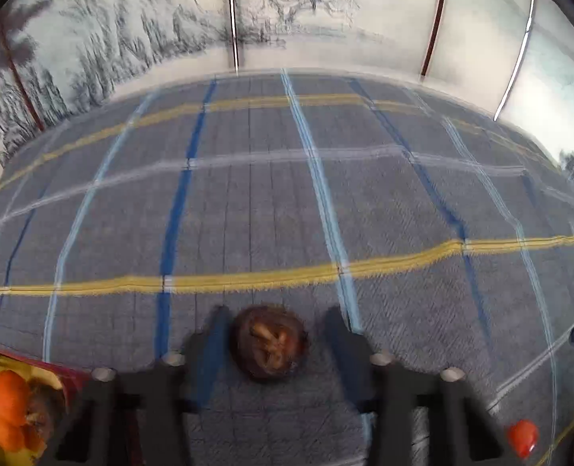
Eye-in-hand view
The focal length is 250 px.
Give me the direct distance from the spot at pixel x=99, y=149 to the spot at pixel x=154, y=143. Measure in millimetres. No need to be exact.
About 86 mm.
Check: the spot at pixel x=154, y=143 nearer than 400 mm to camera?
Yes.
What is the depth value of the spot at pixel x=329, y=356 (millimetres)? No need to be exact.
About 113 mm.
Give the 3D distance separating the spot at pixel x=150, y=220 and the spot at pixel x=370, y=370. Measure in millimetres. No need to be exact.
About 165 mm.
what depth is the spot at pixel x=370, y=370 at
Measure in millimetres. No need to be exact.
About 70 mm.
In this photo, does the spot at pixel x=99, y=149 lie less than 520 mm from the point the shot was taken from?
Yes.
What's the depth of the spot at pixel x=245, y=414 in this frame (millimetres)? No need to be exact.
About 94 mm.
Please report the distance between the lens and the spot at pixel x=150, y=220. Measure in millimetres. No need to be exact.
About 159 mm.
